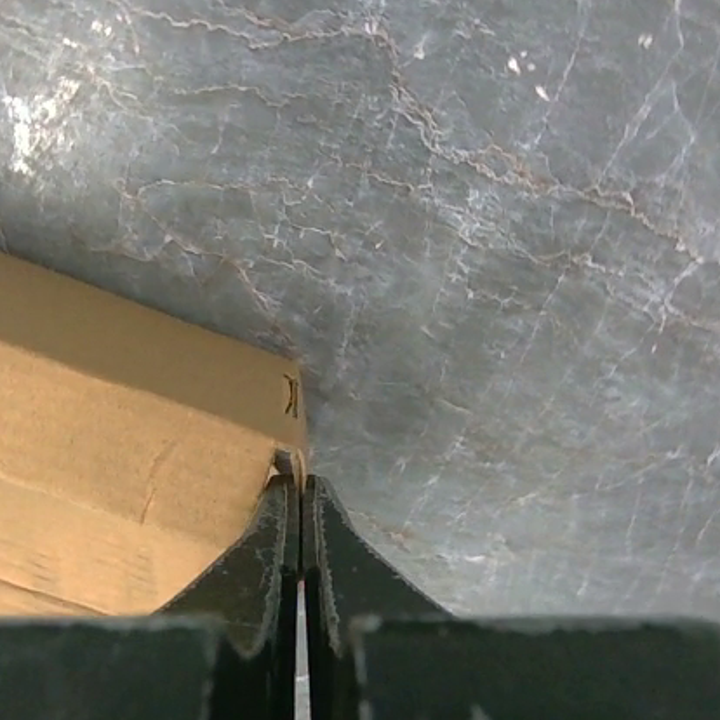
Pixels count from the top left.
- Which way is the cardboard located at column 2, row 437 from the fingertips, left or right, and how far?
- 0.055 m left
